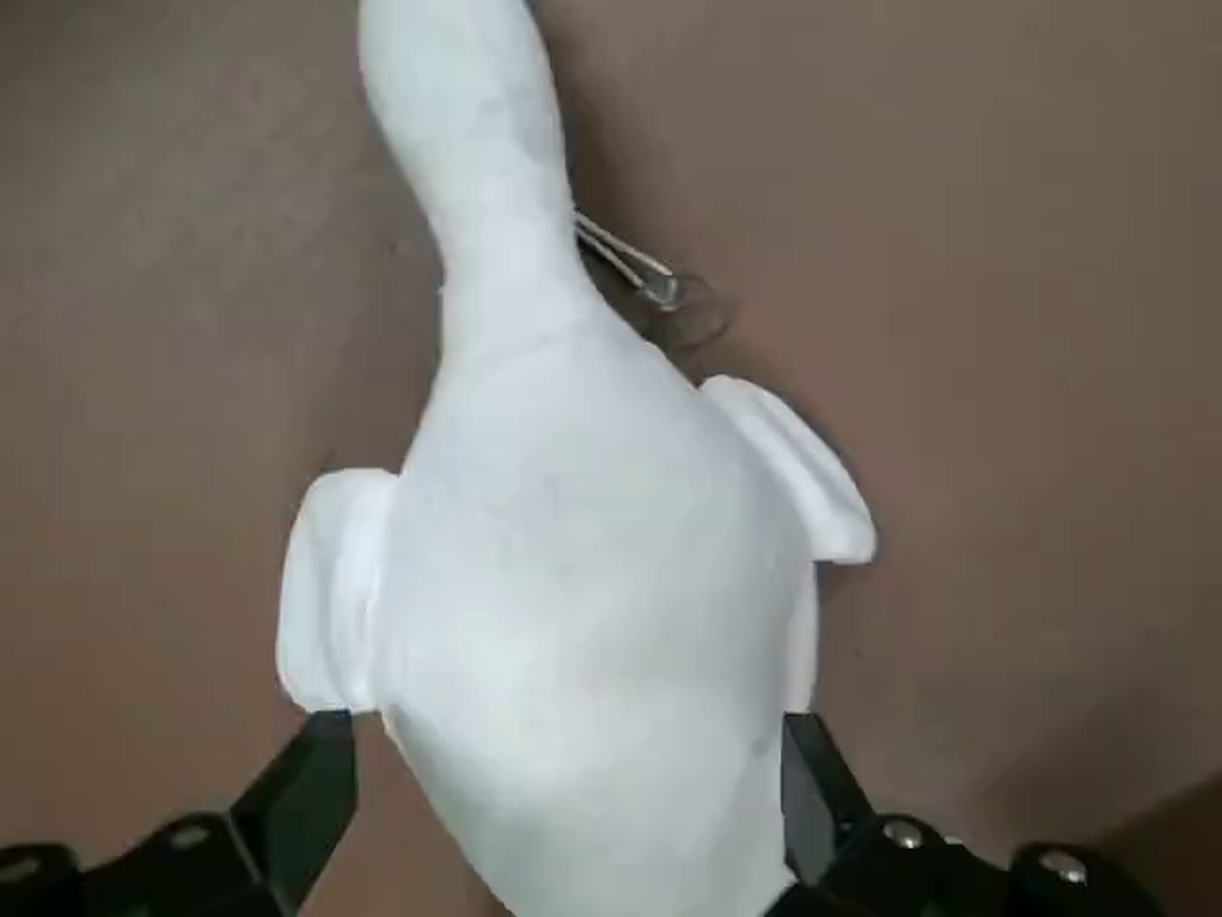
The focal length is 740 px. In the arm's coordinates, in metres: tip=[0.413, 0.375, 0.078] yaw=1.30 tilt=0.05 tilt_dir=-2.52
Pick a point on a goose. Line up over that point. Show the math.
Goose: at (556, 612)
Where the gripper would land: (572, 720)
Gap right in the image ≈ -0.003 m
Gap up in the image ≈ 0.023 m
Image right, in the arm's axes = (cos(yaw), sin(yaw)) = (cos(1.30), sin(1.30)) = (0.267, 0.964)
Image up, in the arm's axes = (-sin(yaw), cos(yaw)) = (-0.964, 0.267)
Move = gap right × image right + gap up × image up = -0.003 × (0.267, 0.964) + 0.023 × (-0.964, 0.267) = (-0.023, 0.003) m
Goal = tip + move = (0.413, 0.375) + (-0.023, 0.003) = (0.390, 0.378) m
Length of the move = √((-0.023)² + 0.003²) = 0.023 m
Lined up before the move (within 0.02 m)? 0.023 ≥ 0.02, so no
